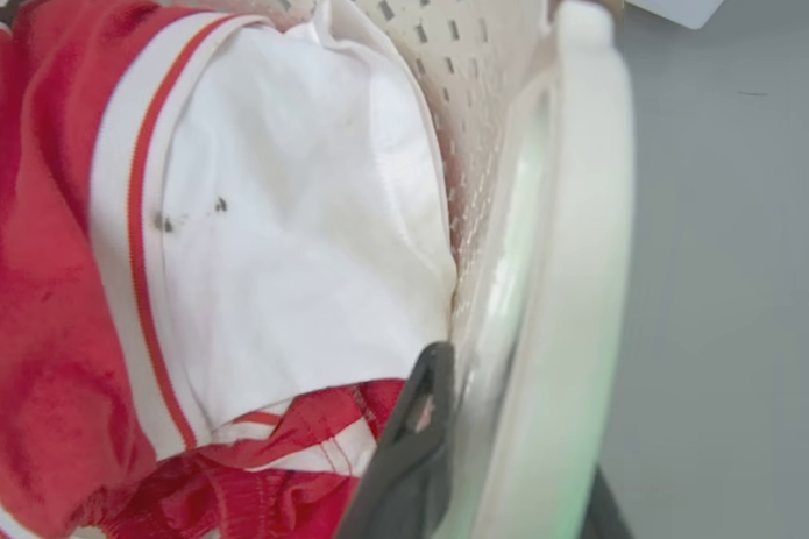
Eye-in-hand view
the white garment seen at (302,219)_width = 3.2 inches
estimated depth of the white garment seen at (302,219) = 6.2 inches
